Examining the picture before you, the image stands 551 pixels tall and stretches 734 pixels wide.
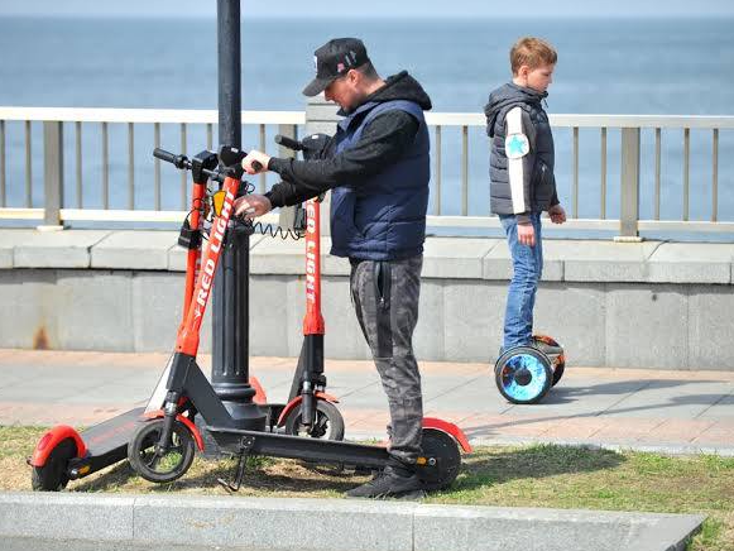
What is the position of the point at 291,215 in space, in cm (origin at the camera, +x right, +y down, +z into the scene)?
(-51, -40, 2333)

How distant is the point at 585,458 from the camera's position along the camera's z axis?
16.3 m

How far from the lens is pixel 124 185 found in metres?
56.5

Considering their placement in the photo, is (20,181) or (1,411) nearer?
(1,411)

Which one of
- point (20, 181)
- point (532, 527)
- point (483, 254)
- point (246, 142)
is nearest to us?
point (532, 527)

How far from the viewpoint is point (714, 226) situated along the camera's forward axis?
22.3 metres

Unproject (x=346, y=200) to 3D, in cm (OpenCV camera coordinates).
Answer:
(-8, -31, 1442)

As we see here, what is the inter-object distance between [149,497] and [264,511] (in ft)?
2.11

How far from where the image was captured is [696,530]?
43.6ft

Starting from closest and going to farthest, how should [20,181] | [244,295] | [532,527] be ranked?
[532,527], [244,295], [20,181]

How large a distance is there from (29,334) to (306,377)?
770 centimetres

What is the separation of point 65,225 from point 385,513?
1074cm

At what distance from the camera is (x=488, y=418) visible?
18720 mm

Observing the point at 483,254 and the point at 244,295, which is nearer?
the point at 244,295

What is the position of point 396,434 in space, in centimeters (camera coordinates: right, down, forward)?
(12, 67, 1470)

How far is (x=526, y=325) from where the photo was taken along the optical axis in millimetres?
19611

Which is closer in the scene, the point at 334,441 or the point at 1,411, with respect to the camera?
the point at 334,441

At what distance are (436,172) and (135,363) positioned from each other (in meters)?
2.55

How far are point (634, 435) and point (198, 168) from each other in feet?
10.5

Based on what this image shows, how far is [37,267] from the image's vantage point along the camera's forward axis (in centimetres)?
2317

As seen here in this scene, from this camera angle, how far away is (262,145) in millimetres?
23390

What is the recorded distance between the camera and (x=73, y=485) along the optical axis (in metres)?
15.6

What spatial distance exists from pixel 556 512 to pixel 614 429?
4.48 m
